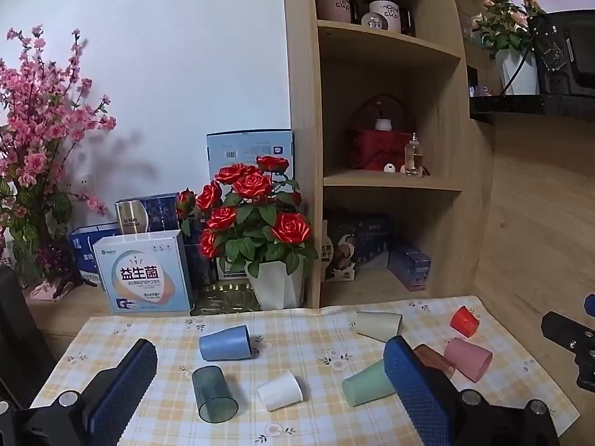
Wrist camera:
If motion from the pink cup near [469, 359]'s position to the blue cup near [224, 343]'s position continued one more equal step, would it end up to the right or left of the blue cup near [224, 343]?
1) left
2) right
1
To crop away whatever lies beyond the pink cup near [469, 359], on the side opposite the white cup near [280, 390], which edge of the image would you trim, right or left?
1) left
2) right
2
